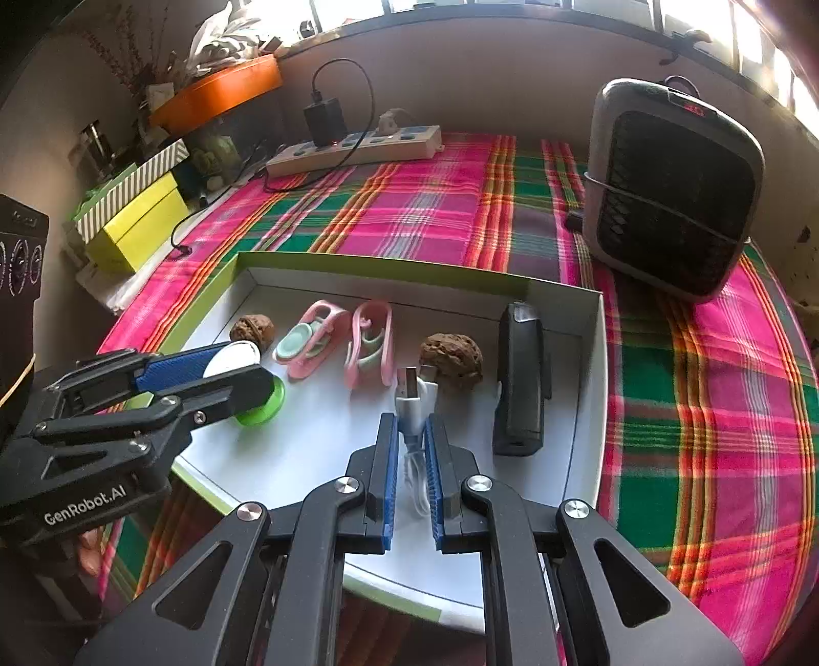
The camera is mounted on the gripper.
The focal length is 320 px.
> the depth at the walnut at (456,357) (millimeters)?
142
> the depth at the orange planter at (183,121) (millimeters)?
335
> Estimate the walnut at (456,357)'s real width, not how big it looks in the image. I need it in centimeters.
2.9
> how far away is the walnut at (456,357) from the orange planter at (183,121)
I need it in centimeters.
59.7
